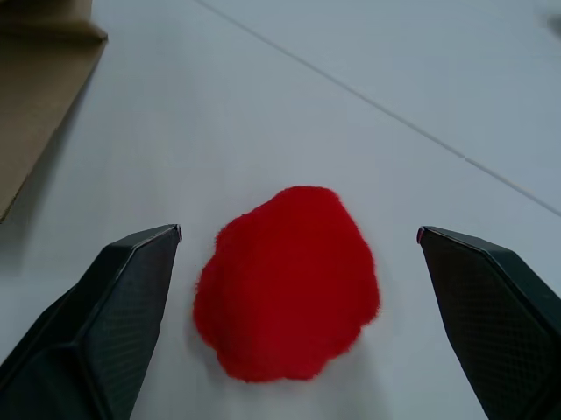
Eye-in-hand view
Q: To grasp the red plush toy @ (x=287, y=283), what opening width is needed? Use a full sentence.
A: A gripper closing on the red plush toy @ (x=287, y=283) needs an opening of about 70 millimetres.
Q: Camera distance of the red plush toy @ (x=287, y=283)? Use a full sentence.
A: Seen from the camera, the red plush toy @ (x=287, y=283) lies at a depth of 109 millimetres.
